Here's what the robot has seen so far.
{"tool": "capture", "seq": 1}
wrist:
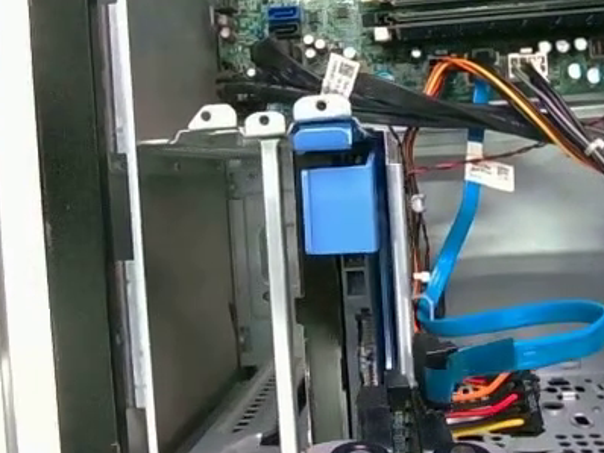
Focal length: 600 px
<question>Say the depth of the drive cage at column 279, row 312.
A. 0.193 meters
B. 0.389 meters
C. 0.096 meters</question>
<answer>A</answer>
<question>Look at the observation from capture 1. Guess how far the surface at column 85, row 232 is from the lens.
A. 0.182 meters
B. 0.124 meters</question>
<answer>A</answer>
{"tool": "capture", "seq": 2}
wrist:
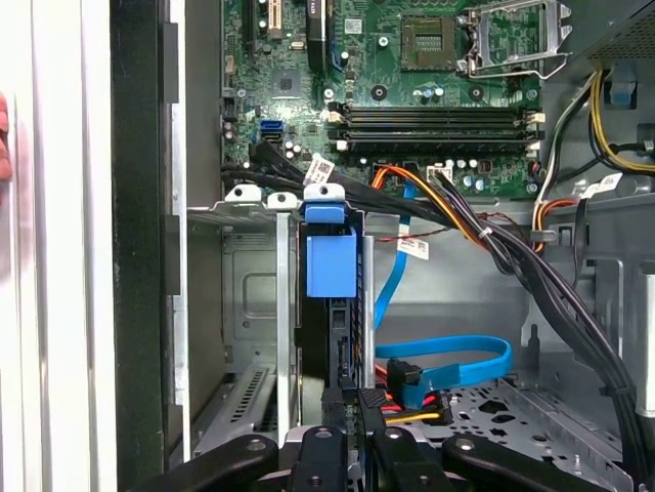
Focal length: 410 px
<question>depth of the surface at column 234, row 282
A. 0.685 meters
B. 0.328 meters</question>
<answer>B</answer>
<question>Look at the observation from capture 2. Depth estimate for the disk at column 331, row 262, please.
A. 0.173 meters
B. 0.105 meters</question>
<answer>A</answer>
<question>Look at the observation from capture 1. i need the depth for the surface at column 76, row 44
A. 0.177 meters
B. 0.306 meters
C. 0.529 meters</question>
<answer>A</answer>
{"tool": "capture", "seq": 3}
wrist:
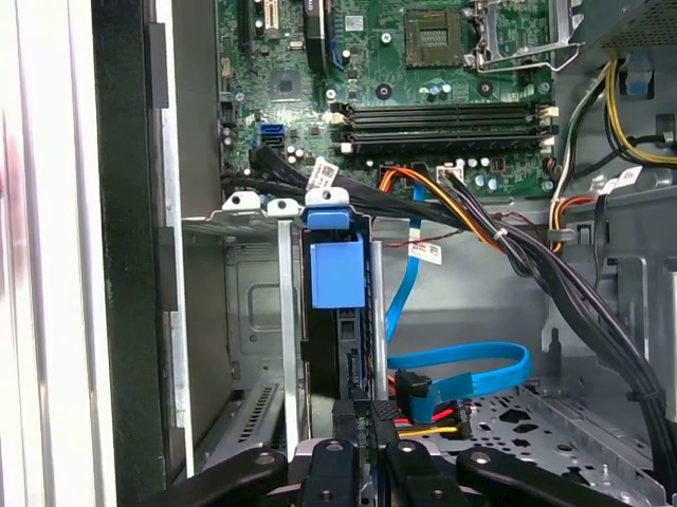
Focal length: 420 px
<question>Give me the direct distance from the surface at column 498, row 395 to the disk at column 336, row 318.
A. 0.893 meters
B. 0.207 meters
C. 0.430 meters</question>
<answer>B</answer>
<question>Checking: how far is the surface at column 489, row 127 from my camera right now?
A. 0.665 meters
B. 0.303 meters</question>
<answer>B</answer>
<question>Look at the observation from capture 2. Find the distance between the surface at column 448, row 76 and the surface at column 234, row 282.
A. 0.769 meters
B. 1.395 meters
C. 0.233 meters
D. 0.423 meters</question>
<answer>C</answer>
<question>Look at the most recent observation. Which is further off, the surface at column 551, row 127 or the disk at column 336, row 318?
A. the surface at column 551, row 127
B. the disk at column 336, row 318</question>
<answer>A</answer>
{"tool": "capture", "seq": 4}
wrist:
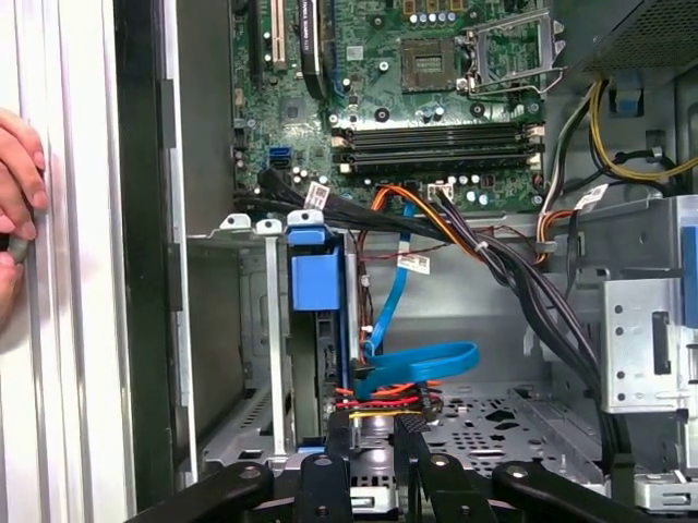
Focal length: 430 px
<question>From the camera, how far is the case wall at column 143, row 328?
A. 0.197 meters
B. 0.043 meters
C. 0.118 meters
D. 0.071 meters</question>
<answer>A</answer>
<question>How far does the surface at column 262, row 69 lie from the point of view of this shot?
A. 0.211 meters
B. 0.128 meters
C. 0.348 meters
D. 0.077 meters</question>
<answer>C</answer>
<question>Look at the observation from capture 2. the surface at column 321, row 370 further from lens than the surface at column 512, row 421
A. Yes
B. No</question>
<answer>B</answer>
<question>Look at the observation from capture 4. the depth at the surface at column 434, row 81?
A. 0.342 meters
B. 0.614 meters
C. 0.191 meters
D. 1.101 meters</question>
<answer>A</answer>
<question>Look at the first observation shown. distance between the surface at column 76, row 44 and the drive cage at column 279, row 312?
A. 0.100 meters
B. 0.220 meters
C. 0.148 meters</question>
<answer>A</answer>
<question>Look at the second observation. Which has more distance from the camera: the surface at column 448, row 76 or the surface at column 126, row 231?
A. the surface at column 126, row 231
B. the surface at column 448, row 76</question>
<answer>B</answer>
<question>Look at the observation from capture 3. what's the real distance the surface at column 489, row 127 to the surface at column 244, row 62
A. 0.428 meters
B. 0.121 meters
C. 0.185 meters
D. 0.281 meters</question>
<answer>C</answer>
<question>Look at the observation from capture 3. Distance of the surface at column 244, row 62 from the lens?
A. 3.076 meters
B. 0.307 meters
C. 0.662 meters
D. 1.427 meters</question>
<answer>B</answer>
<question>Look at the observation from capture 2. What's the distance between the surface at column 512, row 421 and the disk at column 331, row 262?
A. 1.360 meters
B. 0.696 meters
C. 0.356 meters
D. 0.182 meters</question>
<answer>D</answer>
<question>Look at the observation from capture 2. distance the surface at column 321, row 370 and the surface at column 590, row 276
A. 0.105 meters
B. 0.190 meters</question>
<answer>B</answer>
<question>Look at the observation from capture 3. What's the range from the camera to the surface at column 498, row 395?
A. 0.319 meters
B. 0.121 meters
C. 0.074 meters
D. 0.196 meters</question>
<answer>A</answer>
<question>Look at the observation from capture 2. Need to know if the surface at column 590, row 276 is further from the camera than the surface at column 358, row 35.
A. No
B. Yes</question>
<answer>A</answer>
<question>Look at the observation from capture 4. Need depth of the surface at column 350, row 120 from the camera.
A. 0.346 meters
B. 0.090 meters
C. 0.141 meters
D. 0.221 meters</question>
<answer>A</answer>
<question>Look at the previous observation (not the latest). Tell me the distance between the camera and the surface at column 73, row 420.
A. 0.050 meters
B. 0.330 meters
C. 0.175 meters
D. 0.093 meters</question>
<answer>B</answer>
